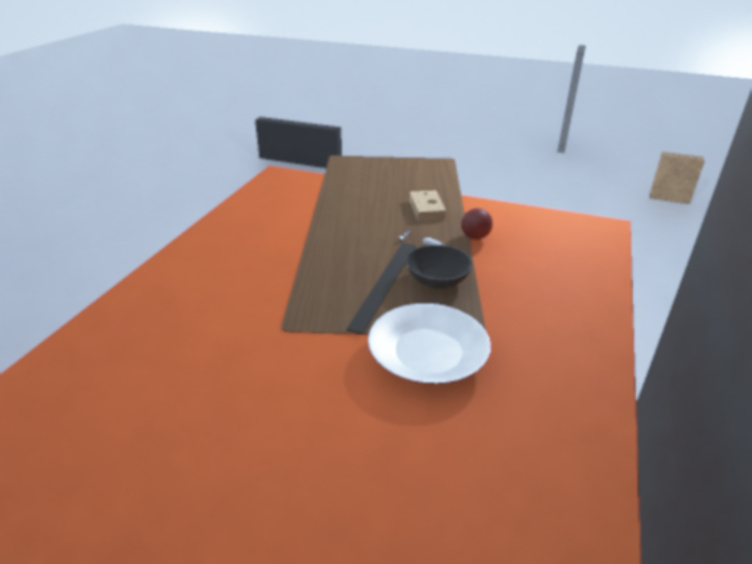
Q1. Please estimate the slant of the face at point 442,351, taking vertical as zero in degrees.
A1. 90

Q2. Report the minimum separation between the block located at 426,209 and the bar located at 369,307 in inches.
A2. 3.6

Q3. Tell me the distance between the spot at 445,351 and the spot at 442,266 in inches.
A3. 8.3

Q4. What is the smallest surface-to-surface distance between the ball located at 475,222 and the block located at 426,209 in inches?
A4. 2.2

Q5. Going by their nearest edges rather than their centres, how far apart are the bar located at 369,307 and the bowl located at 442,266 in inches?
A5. 0.9

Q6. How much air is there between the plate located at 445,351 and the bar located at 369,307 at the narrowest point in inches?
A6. 1.0

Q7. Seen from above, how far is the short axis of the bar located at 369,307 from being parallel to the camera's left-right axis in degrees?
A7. 20

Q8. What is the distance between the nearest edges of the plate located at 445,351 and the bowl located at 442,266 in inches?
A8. 1.9

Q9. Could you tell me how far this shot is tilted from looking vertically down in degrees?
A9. 56

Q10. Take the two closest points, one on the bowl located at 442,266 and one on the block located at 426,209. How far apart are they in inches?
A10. 5.8

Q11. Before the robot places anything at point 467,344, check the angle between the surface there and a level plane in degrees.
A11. 27

